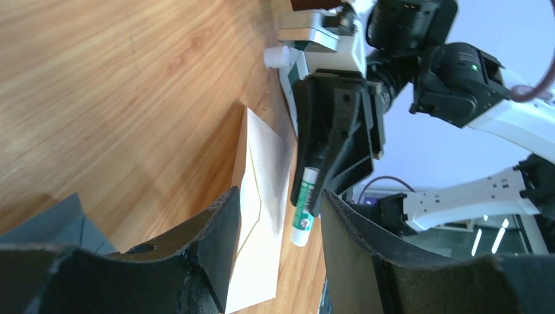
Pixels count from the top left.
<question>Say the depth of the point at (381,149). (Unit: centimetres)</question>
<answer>28.6 centimetres</answer>
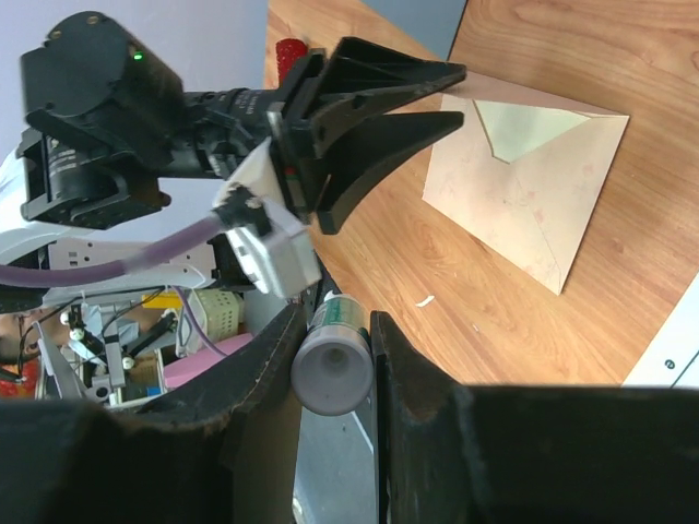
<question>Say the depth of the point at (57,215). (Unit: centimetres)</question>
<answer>31.7 centimetres</answer>
